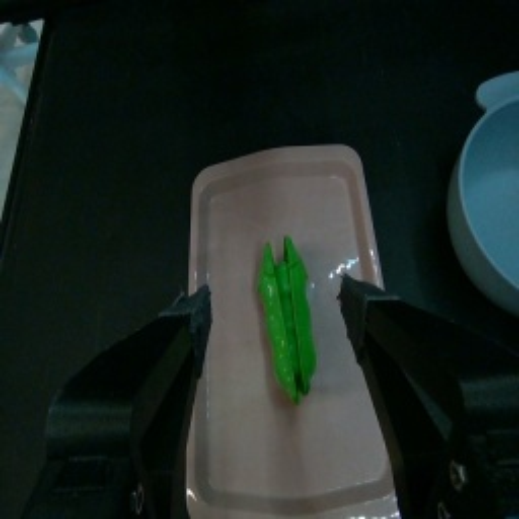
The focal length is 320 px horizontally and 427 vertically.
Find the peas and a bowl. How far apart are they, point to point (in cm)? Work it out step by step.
Peas: pixel (288, 311), depth ~ 22.4 cm
Bowl: pixel (489, 203), depth ~ 24.9 cm
Offset in the image plane ~ 17.2 cm
Depth offset = 24.9 - 22.4 = 2.5 cm
Distance = sqrt(offset in the image plane**2 + depth offset**2) = sqrt(17.2**2 + 2.5**2) = 17.4 cm
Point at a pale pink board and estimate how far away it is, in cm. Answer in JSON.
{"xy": [224, 436], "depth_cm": 21.8}
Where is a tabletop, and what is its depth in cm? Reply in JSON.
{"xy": [120, 122], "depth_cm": 31.9}
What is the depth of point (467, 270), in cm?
21.7
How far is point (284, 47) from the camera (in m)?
0.330
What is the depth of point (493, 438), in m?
0.070
